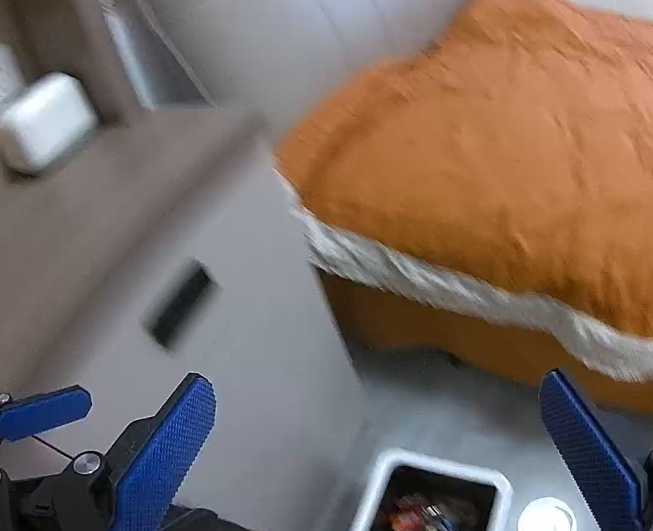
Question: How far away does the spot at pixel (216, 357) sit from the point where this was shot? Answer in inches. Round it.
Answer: 15 inches.

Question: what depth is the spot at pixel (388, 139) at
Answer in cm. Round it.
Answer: 73 centimeters.

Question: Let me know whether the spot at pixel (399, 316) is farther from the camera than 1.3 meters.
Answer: No.

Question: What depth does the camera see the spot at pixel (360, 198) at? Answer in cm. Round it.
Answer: 66 centimeters.

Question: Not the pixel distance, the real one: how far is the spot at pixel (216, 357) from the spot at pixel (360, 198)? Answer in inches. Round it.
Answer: 15 inches.

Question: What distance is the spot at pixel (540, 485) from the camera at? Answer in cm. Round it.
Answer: 69 centimeters.

